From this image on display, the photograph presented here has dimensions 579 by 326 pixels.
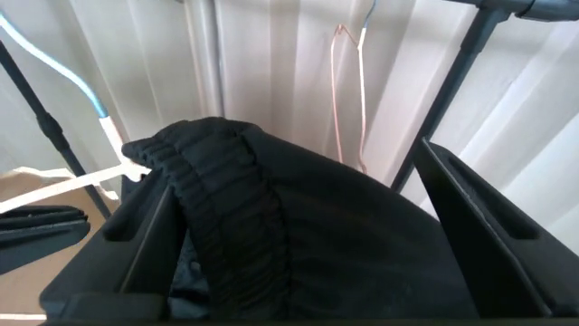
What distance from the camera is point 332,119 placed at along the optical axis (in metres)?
0.85

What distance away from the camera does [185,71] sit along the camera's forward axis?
0.80 meters

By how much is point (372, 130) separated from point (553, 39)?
40.2 centimetres

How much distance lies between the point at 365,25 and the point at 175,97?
1.911ft

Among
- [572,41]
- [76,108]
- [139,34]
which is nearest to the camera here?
[572,41]

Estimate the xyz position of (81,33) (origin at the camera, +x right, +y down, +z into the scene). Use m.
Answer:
(-0.572, -0.368, 0.790)

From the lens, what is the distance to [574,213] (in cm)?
80.8

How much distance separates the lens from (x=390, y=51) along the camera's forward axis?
0.63 m

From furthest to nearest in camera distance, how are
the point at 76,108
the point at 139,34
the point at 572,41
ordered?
the point at 76,108
the point at 139,34
the point at 572,41

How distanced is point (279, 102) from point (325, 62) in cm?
17.8

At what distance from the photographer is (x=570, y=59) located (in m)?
0.55

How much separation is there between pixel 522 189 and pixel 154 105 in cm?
111.7

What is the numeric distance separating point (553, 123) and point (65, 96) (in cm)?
143.6

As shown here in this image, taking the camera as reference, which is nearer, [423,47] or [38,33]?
[423,47]

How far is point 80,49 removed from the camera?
83.2 centimetres

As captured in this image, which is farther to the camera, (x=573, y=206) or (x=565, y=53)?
(x=573, y=206)

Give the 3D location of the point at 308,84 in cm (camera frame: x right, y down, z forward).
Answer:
(5.5, -20.8, 74.9)

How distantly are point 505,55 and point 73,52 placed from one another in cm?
112.0

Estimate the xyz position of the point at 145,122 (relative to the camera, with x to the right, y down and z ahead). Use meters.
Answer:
(-0.489, -0.146, 0.988)

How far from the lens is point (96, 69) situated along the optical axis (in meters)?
0.87

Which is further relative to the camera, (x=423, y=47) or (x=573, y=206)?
(x=573, y=206)

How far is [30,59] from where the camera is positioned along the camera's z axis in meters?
0.91

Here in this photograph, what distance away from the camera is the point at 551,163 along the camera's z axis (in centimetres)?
71.3
